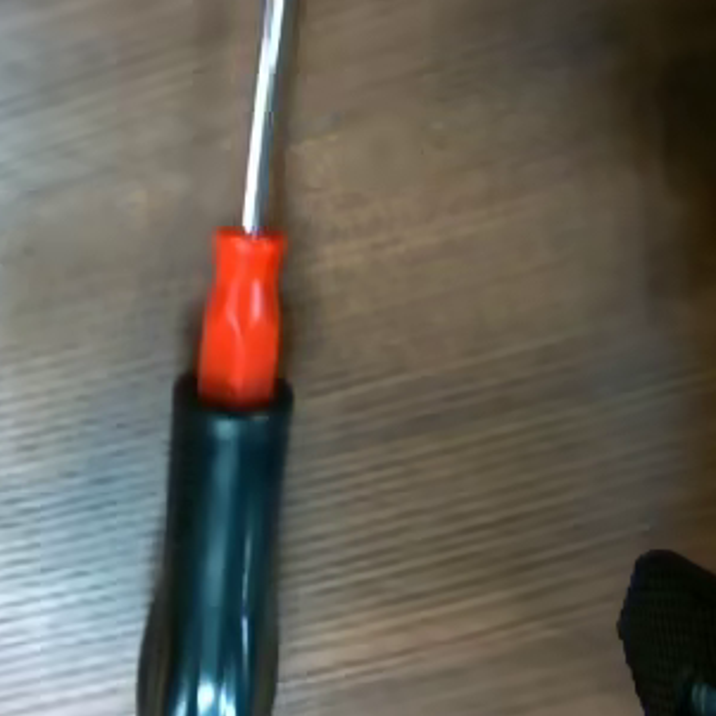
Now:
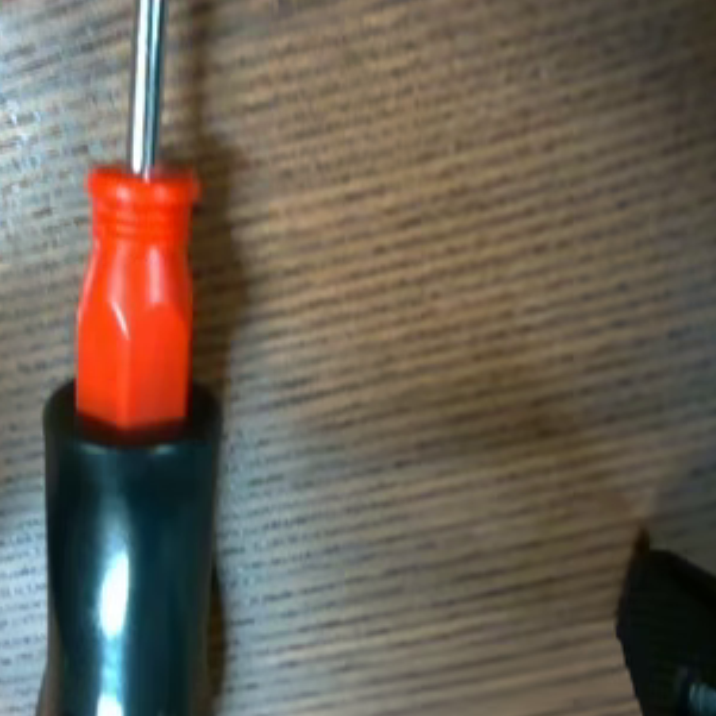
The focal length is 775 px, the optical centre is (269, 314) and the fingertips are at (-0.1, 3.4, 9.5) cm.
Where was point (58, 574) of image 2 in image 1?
[179, 505]
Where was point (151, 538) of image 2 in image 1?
[245, 483]
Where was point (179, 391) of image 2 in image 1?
[269, 381]
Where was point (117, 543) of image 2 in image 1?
[224, 481]
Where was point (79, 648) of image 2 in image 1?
[190, 562]
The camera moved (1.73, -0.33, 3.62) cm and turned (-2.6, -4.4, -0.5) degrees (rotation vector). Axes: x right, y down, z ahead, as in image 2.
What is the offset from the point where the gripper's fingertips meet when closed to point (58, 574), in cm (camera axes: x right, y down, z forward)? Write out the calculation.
Match in image 1: (179, 505)
Lens distortion: small
Without the rotation = (179, 505) rotated by (2.6, 4.4, 0.5) degrees = (238, 467)
Shift in x = 238 − 58 = 180 px
Pixels from centre = 238 − 269 = -31 px
Depth = (focal length × move right − pixels from centre × move ahead) ÷ shift = (775 × 1.73 − (-31) × 3.62) ÷ 180 = (1340.75 − (-112.22)) ÷ 180 = 1452.97 ÷ 180 = 8.1 cm
Right of the camera = (x − centre x) × depth ÷ focal length = (58 − 269) × 8.1 ÷ 775 = -2.2 cm
Down from the camera = (y − centre y) × depth ÷ focal length = (574 − 314) × 8.1 ÷ 775 = 2.7 cm
Offset = (right, down, depth) − fingertips = (-2.2, 2.7, 8.1) − (-0.1, 3.4, 9.5) = (-2.1, -0.7, -1.4) cm
If I closed now, would that point be between the fingertips? maybe
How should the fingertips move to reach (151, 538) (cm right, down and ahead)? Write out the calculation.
Match in image 1: (245, 483)
Lens distortion: small
Without the rotation = (245, 483) rotated by (2.6, 4.4, 0.5) degrees = (303, 447)
Shift in x = 303 − 151 = 152 px
Pixels from centre = 303 − 269 = 34 px
Depth = (focal length × move right − pixels from centre × move ahead) ÷ shift = (775 × 1.73 − 34 × 3.62) ÷ 152 = (1340.75 − 123.08) ÷ 152 = 1217.67 ÷ 152 = 8.0 cm
Right of the camera = (x − centre x) × depth ÷ focal length = (151 − 269) × 8.0 ÷ 775 = -1.2 cm
Down from the camera = (y − centre y) × depth ÷ focal length = (538 − 314) × 8.0 ÷ 775 = 2.3 cm
Offset = (right, down, depth) − fingertips = (-1.2, 2.3, 8.0) − (-0.1, 3.4, 9.5) = (-1.1, -1.1, -1.5) cm
If I closed now, would that point be between the fingertips? maybe
